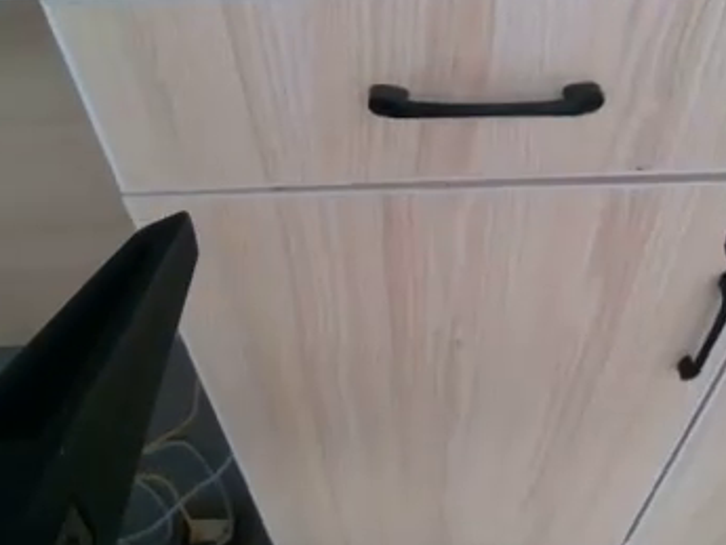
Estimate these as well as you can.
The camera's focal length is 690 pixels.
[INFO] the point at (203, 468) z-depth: 1.185 metres
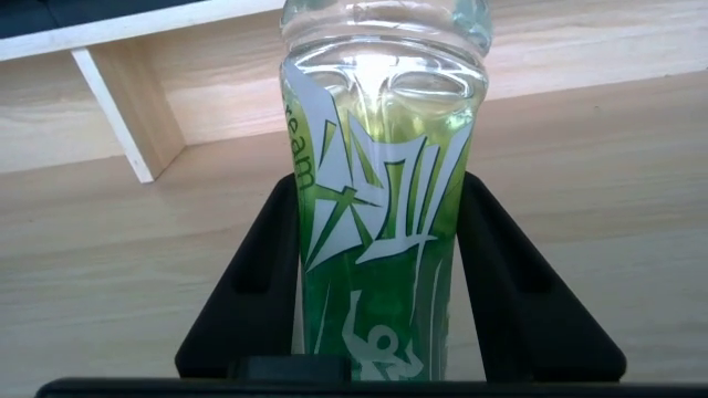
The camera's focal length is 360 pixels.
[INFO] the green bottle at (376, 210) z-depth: 0.095 metres
